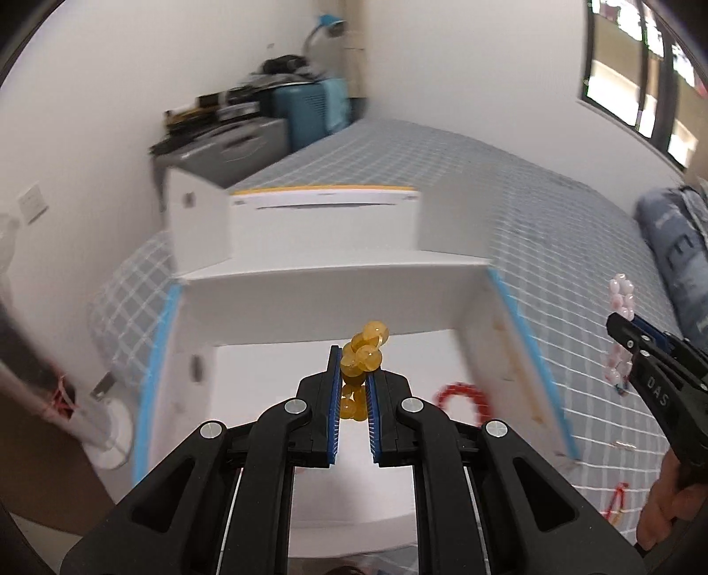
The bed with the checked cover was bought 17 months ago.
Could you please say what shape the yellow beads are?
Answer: Round, like small balls
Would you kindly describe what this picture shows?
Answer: A black gripper holds a string of yellow beads above an open white box on a bed with a grey checked cover, while another gripper at the right holds a string of pale beads.
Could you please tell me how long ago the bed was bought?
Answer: 17 months ago
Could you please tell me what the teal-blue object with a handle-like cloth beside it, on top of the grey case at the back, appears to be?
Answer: It appears to be a teal-blue case or piece of luggage.
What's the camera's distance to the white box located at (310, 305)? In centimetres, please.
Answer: 28.5 cm
